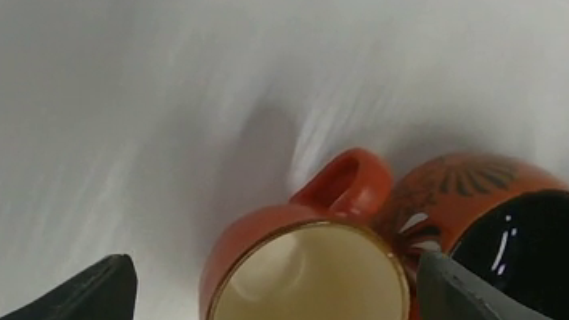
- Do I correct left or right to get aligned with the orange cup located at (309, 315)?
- Right
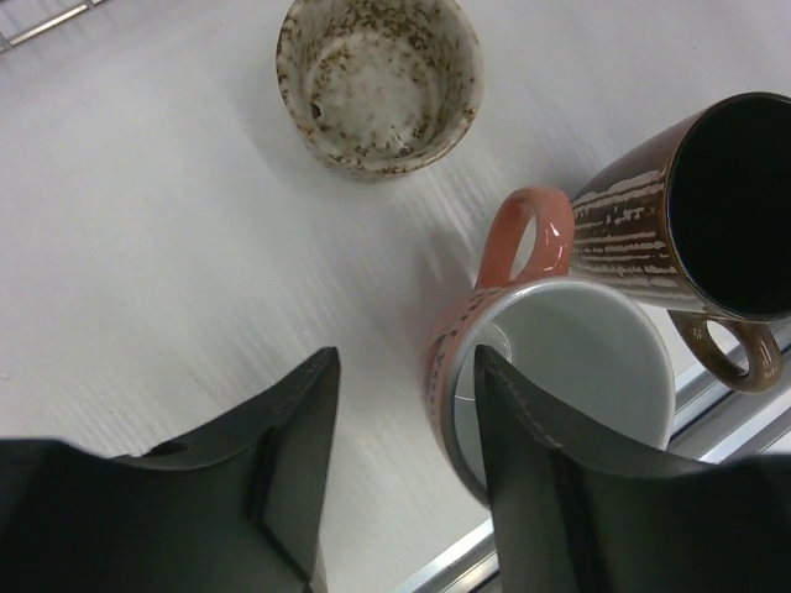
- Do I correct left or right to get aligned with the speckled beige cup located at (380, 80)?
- Left
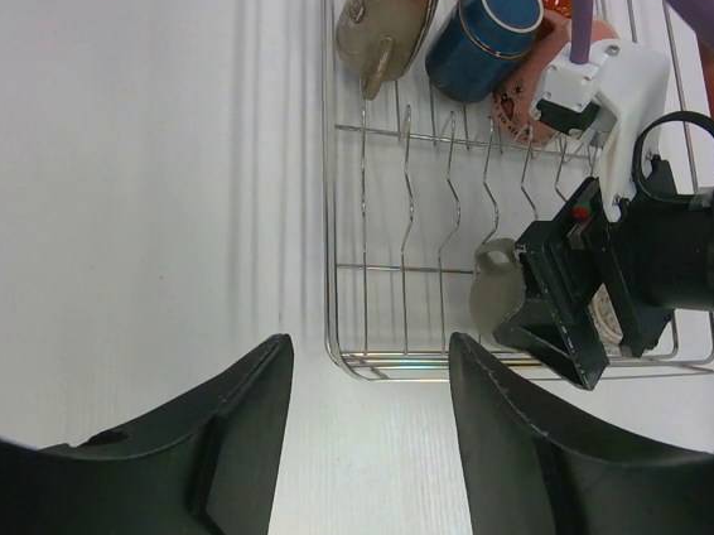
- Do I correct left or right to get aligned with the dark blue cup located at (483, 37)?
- Right
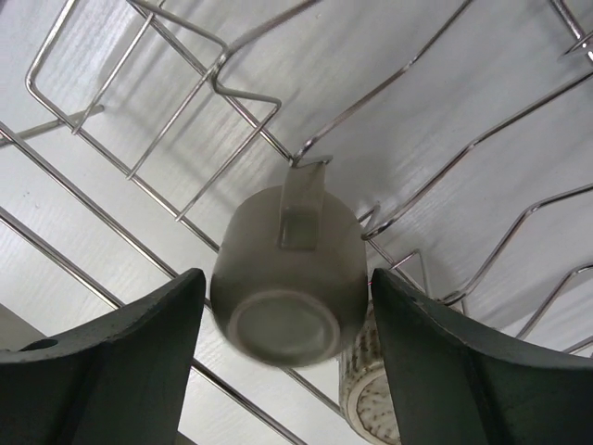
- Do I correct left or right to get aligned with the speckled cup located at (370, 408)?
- Right
